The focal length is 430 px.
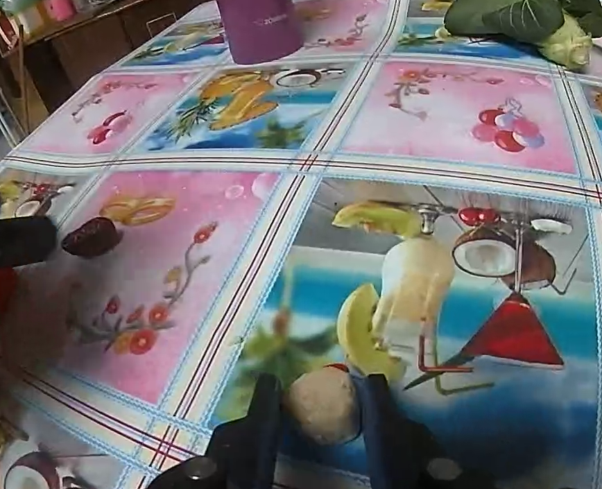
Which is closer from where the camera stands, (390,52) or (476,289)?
(476,289)

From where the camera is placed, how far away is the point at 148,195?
233mm

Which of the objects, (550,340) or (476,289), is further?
(476,289)

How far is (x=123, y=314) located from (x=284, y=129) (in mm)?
142

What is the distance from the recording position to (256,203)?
205 millimetres

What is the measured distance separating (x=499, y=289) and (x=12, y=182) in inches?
13.91

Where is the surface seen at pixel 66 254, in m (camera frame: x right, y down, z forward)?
(-0.132, 0.003, 0.214)

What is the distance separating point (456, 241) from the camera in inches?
6.43

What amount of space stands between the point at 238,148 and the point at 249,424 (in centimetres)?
18.3

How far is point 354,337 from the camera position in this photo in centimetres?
14.3

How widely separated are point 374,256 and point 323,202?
4.1cm

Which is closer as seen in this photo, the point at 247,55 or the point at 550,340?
the point at 550,340

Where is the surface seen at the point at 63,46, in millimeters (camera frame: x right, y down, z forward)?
(-930, -794, 1360)

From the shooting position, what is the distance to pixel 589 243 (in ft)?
0.49

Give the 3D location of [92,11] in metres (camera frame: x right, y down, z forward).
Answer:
(-0.775, -0.882, 1.282)

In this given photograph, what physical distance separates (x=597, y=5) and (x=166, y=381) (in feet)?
1.24

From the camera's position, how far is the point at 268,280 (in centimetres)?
17.0

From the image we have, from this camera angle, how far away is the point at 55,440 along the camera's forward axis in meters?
0.13

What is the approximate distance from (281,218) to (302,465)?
110 millimetres

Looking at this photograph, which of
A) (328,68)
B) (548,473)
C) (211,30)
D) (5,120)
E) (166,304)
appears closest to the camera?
(548,473)

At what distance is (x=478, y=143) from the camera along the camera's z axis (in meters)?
0.21

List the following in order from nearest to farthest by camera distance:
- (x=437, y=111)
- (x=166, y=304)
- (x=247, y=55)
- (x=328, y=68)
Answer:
(x=166, y=304) → (x=437, y=111) → (x=328, y=68) → (x=247, y=55)

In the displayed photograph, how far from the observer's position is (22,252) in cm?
13.9
